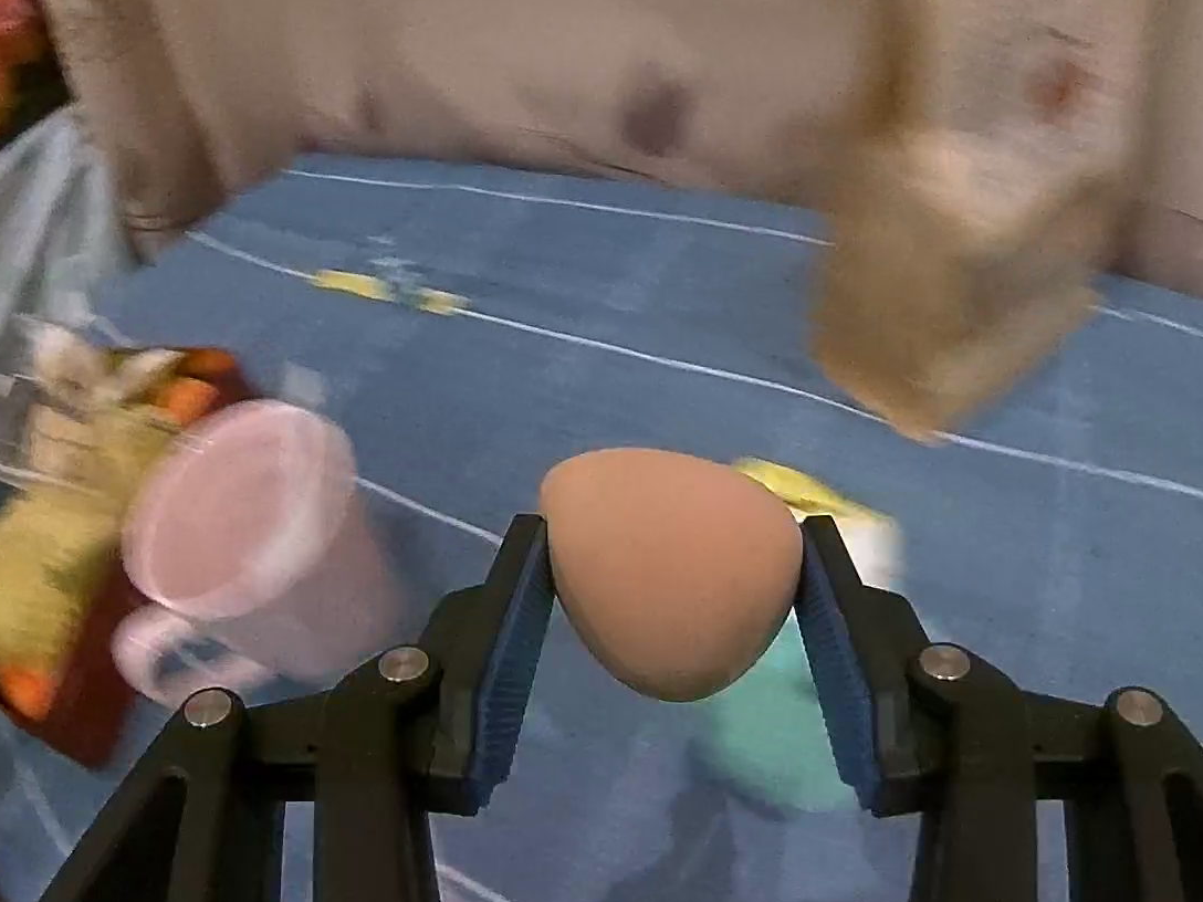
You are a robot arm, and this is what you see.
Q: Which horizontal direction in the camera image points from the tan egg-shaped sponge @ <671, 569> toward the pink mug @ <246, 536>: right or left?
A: left
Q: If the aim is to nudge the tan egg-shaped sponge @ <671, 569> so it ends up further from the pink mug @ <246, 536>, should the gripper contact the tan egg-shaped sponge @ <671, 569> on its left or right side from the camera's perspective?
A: left
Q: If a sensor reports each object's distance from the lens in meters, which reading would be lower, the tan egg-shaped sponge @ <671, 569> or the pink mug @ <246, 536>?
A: the tan egg-shaped sponge
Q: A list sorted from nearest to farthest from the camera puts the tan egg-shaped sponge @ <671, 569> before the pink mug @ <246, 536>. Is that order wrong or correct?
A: correct
